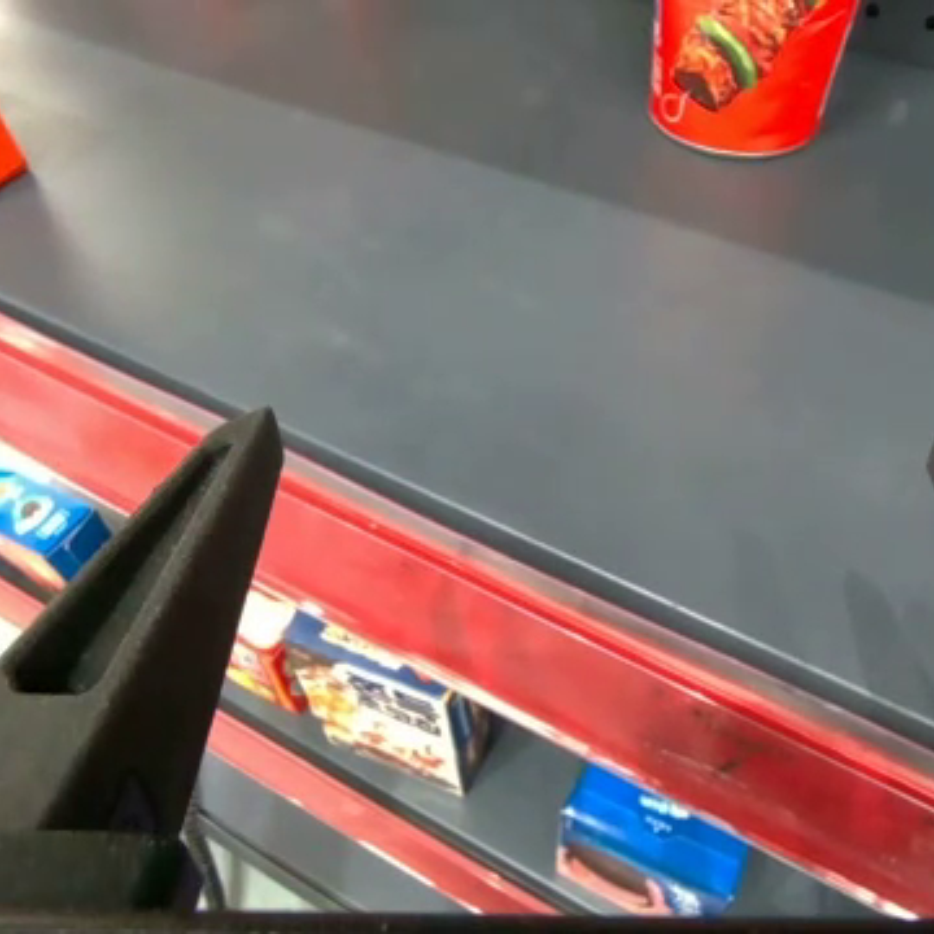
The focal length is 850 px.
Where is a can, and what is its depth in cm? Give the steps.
Location: (748, 53)
Endpoints: (652, 77), (831, 77)
Size in the image = 831 - 652 = 179 px
Real size ≈ 6.7 cm
Distance = focal length · real size / size in the image = 850 · 6.7 / 179 = 31.8 cm
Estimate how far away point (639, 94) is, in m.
0.351
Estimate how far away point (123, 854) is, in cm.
6.2
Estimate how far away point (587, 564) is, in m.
0.226
